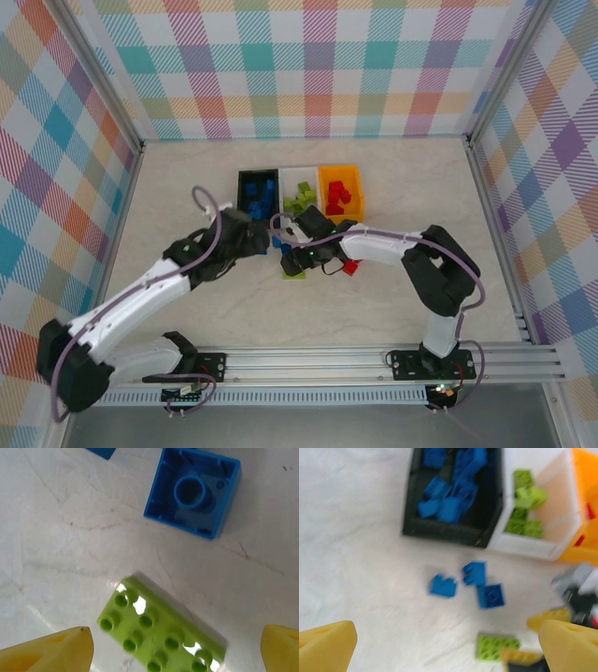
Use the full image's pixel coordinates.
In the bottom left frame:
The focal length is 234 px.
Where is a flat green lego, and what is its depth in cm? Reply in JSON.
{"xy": [163, 641], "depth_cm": 11.2}
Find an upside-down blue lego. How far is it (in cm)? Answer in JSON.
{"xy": [193, 490], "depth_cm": 10.6}
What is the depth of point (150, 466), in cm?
12.2
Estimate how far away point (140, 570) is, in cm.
12.7
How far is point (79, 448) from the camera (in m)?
0.136
